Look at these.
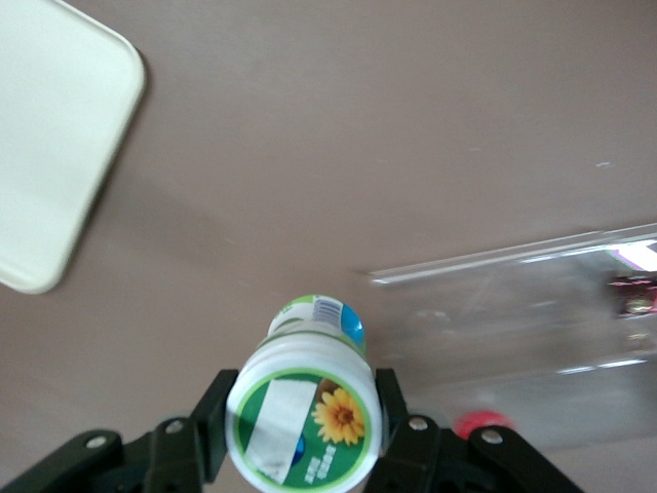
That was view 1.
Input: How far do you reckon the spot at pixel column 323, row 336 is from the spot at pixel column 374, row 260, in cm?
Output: Just about 25.4 centimeters.
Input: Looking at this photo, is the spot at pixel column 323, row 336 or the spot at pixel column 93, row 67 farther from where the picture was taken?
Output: The spot at pixel column 93, row 67, it's more distant.
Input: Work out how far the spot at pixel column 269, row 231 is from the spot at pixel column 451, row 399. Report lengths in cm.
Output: Looks like 26.1 centimeters.
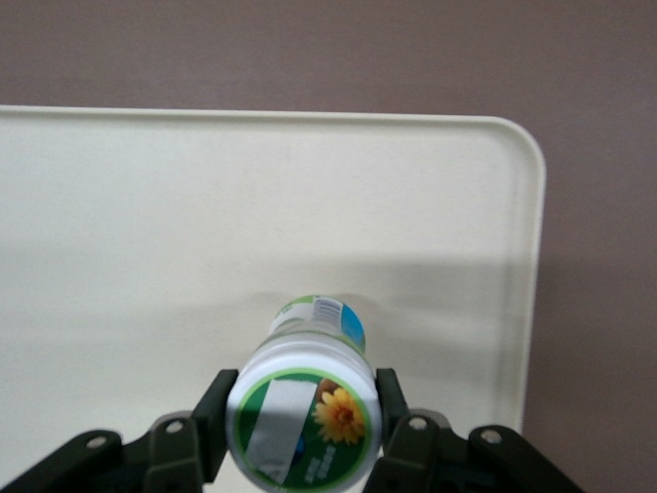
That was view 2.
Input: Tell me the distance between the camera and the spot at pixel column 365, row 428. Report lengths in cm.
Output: Estimated at 12.9 centimeters.
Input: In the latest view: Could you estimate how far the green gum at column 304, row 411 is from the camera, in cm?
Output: That's 12.9 centimeters.
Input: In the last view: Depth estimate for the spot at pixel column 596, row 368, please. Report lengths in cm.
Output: Looks like 25.3 centimeters.
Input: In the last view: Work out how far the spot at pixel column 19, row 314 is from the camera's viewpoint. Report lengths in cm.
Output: The spot at pixel column 19, row 314 sits about 25.1 centimeters away.
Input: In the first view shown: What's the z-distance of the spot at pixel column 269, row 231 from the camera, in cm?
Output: Looks like 38.7 centimeters.
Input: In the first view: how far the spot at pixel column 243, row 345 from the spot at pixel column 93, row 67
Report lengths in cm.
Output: About 29.9 centimeters, straight-line.
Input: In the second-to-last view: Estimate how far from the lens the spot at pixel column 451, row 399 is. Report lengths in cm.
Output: 41.9 centimeters.
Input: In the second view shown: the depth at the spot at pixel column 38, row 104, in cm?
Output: I'd estimate 23.6 centimeters.
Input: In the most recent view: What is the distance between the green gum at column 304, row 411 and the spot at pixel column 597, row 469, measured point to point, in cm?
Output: Close to 24.7 centimeters.
